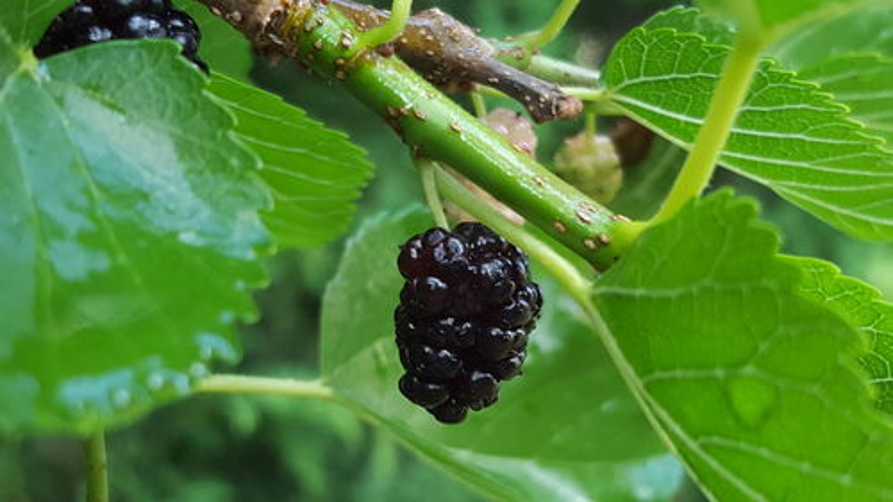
Question: Which is farther out, the leaf petiole at <713, 127> or the green leaf at <297, 165>?
Answer: The green leaf is further.

